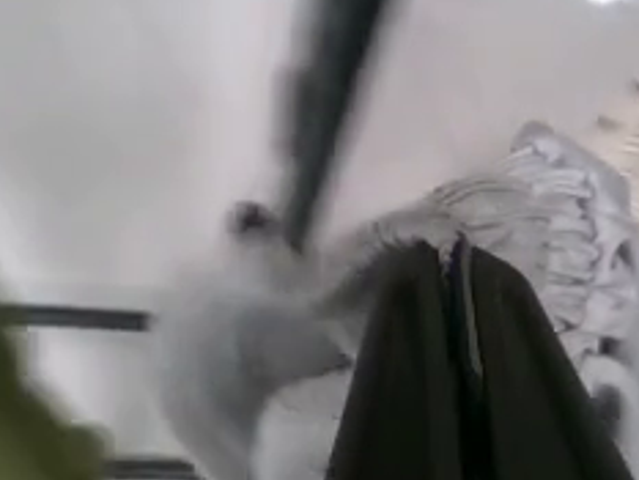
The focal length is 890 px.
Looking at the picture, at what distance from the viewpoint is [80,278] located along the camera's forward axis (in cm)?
89.0

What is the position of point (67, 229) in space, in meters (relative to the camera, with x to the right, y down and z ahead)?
(-0.250, -0.010, 0.911)

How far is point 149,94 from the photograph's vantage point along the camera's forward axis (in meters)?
0.996

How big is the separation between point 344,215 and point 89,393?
336 millimetres

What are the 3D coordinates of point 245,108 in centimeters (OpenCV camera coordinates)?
(-8.0, -14.5, 101.1)

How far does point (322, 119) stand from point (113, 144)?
569 mm

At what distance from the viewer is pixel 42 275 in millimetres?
885

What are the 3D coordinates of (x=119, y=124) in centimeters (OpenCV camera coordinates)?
(-21.1, -12.1, 97.4)

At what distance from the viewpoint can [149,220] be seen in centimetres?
93.0

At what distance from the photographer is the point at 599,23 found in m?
1.188

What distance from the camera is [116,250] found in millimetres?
910

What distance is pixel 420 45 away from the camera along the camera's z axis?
3.665ft

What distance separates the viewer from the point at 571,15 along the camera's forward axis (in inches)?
46.76

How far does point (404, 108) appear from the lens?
1.075m

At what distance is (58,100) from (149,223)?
17.2 centimetres
